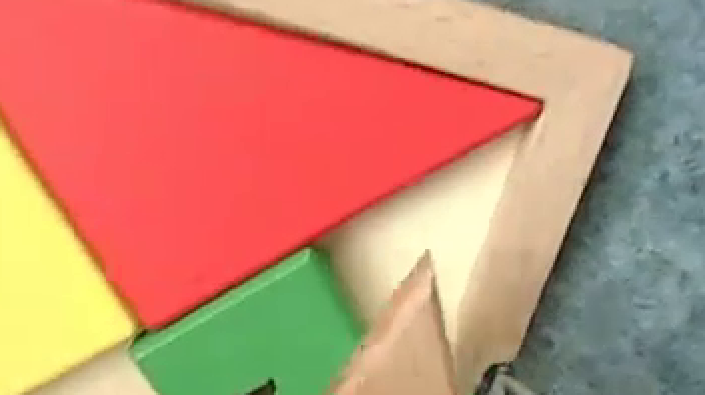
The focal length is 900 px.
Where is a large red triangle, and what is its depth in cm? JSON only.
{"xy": [202, 142], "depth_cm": 13.2}
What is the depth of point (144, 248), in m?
0.138
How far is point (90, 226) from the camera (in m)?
0.137
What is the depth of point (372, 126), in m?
0.129
